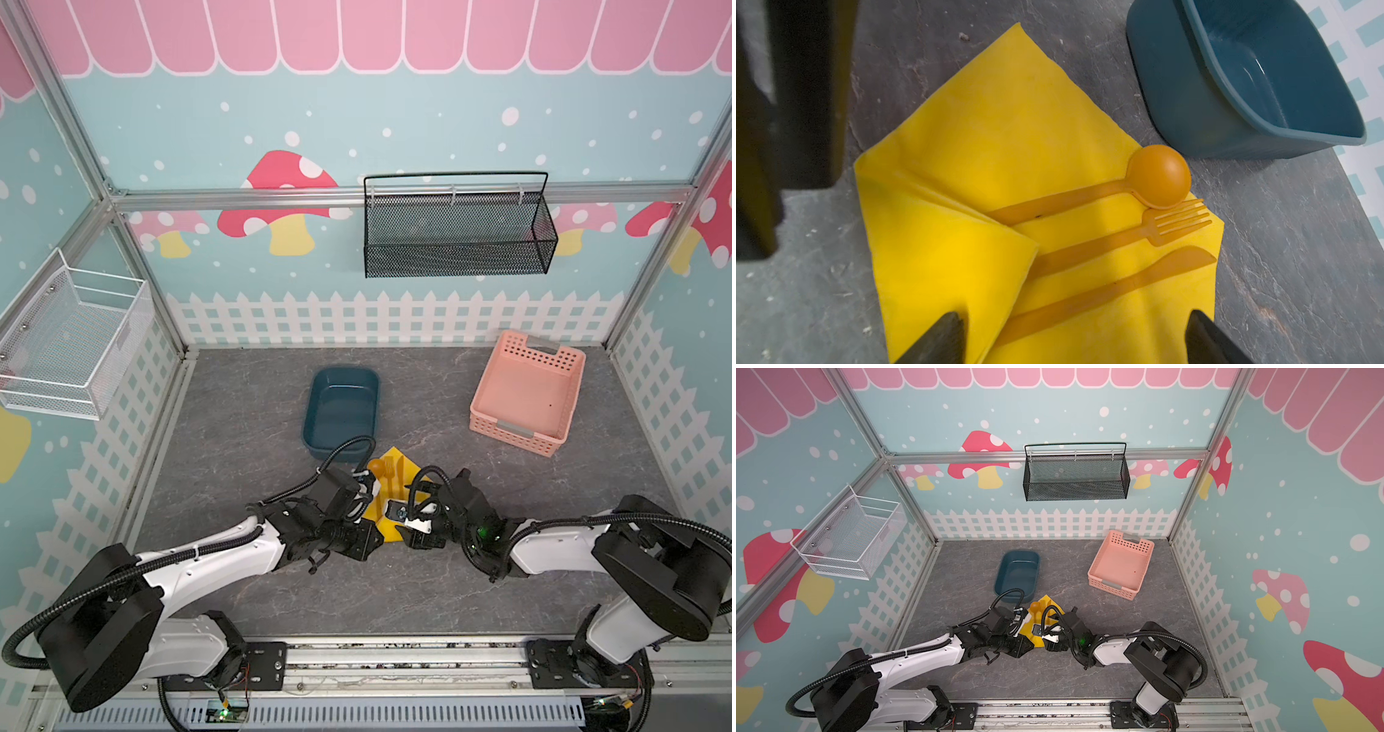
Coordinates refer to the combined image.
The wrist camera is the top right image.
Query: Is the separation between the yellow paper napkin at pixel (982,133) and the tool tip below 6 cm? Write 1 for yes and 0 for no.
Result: 0
